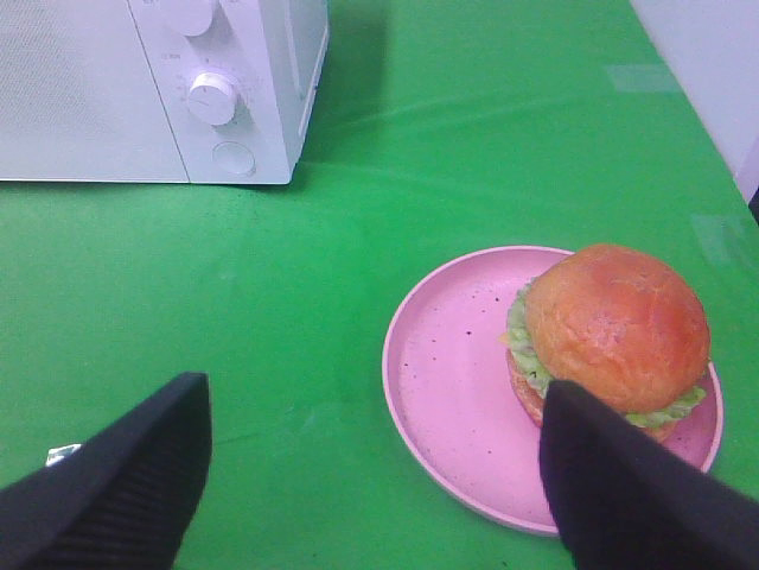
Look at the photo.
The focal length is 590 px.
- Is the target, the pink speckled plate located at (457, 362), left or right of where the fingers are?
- Right.
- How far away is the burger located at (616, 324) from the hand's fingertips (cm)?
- 22 centimeters.
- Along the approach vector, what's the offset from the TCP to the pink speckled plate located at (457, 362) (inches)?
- 10 inches.
